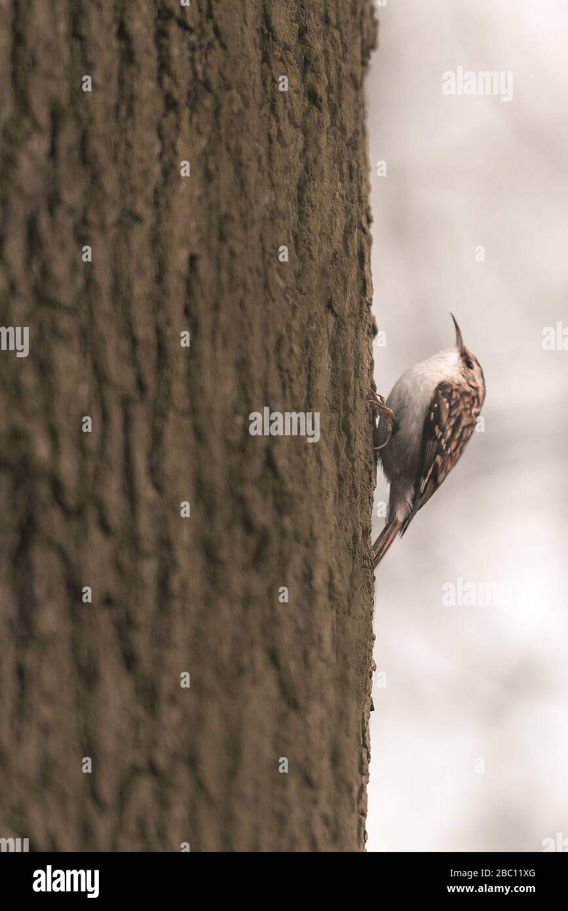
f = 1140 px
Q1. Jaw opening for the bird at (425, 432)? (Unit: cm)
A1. ~4.9 centimetres

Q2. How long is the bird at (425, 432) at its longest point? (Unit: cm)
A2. ~12.5 centimetres

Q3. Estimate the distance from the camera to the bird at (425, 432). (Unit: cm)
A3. ~54.4 centimetres

